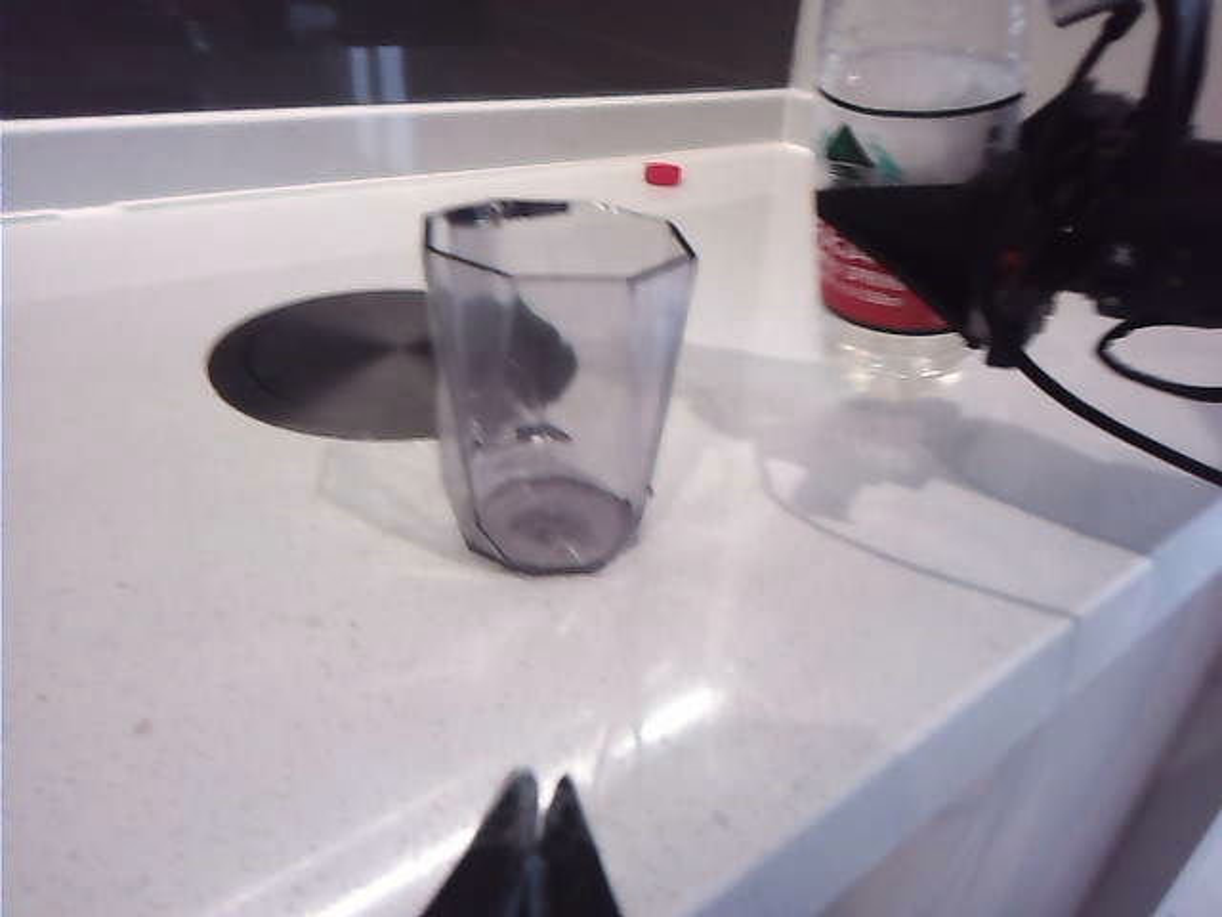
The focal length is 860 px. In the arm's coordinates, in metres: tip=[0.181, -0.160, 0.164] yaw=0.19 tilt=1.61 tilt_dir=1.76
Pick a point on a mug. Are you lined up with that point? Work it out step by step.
Mug: pixel (554, 384)
Going straight down, the gripper lands: below the picture
Offset right in the picture ≈ -0.013 m
Offset up in the picture ≈ 0.165 m
Picture right, in the arm's axes = (cos(yaw), sin(yaw)) = (cos(0.19), sin(0.19)) = (0.982, 0.189)
Picture up, in the arm's axes = (-sin(yaw), cos(yaw)) = (-0.189, 0.982)
Move = offset right * picture right + offset up * picture up = -0.013 * (0.982, 0.189) + 0.165 * (-0.189, 0.982) = (-0.044, 0.160) m
New position = tip + move = (0.181, -0.160) + (-0.044, 0.160) = (0.137, 0.000) m
Length of the move = sqrt((-0.044)^2 + 0.160^2) = 0.166 m
Lined up (within 0.02 m)? 0.166 >= 0.02, so no
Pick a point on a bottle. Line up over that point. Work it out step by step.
Bottle: pixel (888, 289)
Going straight down, the gripper lands: below the picture
Offset right in the picture ≈ 0.111 m
Offset up in the picture ≈ 0.273 m
Picture right, in the arm's axes = (cos(yaw), sin(yaw)) = (cos(0.19), sin(0.19)) = (0.982, 0.189)
Picture up, in the arm's axes = (-sin(yaw), cos(yaw)) = (-0.189, 0.982)
Move = offset right * picture right + offset up * picture up = 0.111 * (0.982, 0.189) + 0.273 * (-0.189, 0.982) = (0.057, 0.289) m
New position = tip + move = (0.181, -0.160) + (0.057, 0.289) = (0.238, 0.129) m
Length of the move = sqrt(0.057^2 + 0.289^2) = 0.295 m
Already lined up (within 0.02 m)? 0.295 >= 0.02, so no
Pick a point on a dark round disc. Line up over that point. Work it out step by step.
Dark round disc: pixel (337, 363)
Going straight down, the gripper lands: below the picture
Offset right in the picture ≈ -0.126 m
Offset up in the picture ≈ 0.310 m
Picture right, in the arm's axes = (cos(yaw), sin(yaw)) = (cos(0.19), sin(0.19)) = (0.982, 0.189)
Picture up, in the arm's axes = (-sin(yaw), cos(yaw)) = (-0.189, 0.982)
Move = offset right * picture right + offset up * picture up = -0.126 * (0.982, 0.189) + 0.310 * (-0.189, 0.982) = (-0.182, 0.281) m
New position = tip + move = (0.181, -0.160) + (-0.182, 0.281) = (-0.001, 0.121) m
Length of the move = sqrt((-0.182)^2 + 0.281^2) = 0.335 m
Already lined up (within 0.02 m)? 0.335 >= 0.02, so no
